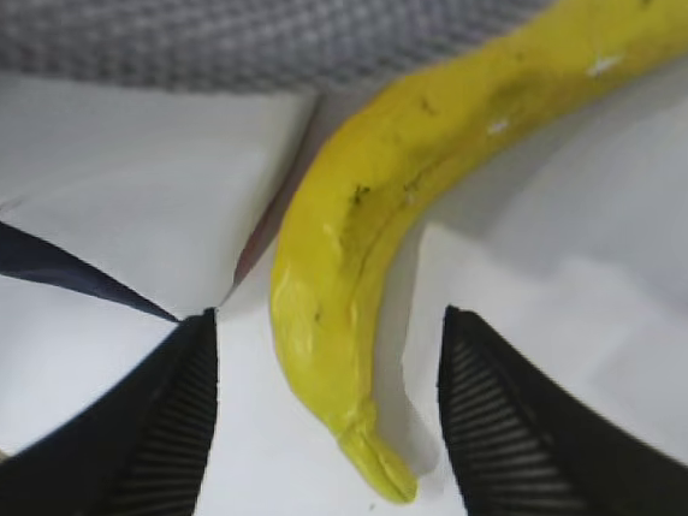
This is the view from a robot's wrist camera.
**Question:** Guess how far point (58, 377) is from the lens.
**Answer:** 253 millimeters

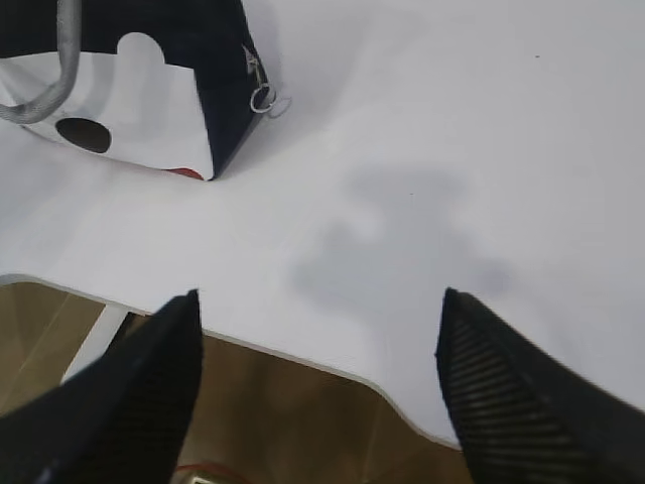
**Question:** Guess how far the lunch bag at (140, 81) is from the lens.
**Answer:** 415 millimeters

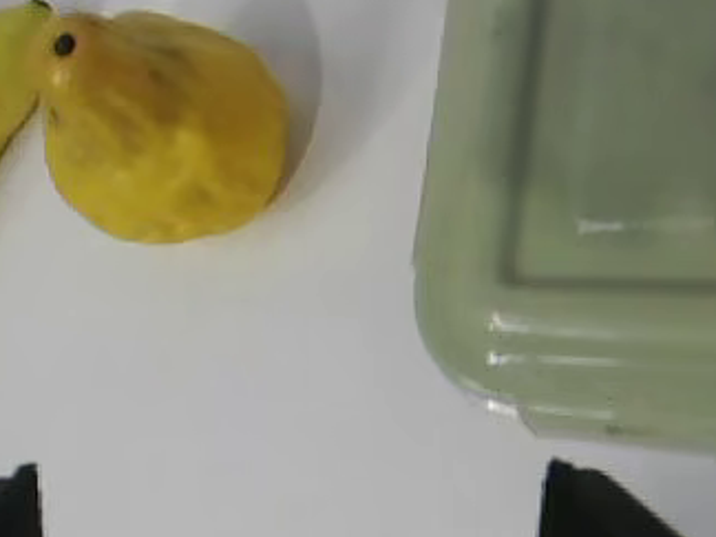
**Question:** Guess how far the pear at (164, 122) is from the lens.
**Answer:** 295 millimeters

